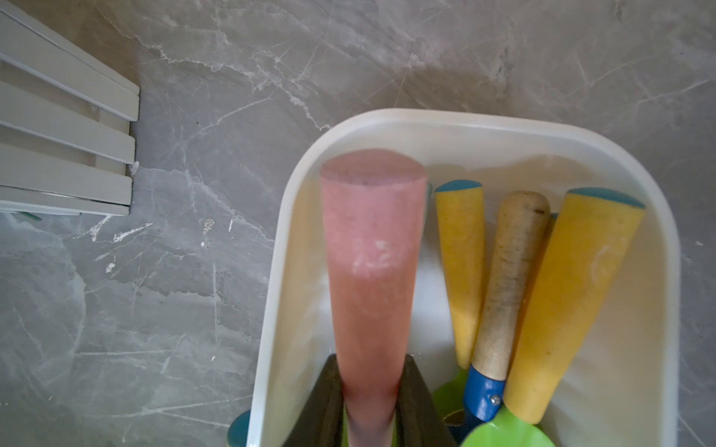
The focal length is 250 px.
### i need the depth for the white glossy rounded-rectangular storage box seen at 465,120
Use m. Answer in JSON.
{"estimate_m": 0.110}

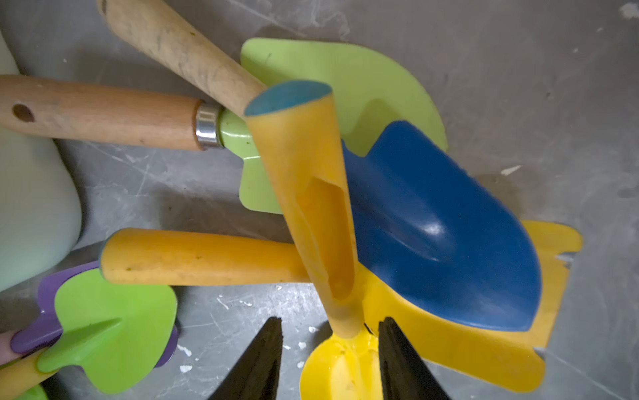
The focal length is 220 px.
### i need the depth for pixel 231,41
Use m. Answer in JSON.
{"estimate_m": 0.110}

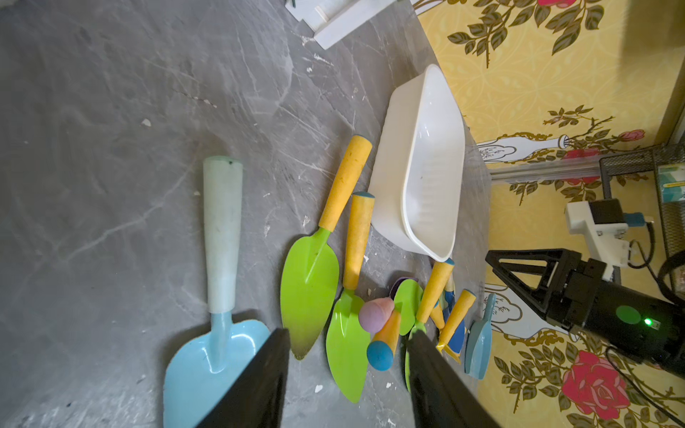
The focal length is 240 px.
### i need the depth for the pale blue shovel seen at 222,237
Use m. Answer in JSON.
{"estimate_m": 0.166}

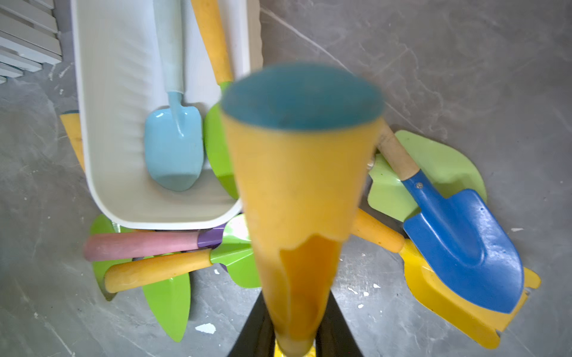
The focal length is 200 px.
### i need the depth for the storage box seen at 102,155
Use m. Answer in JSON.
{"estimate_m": 0.187}

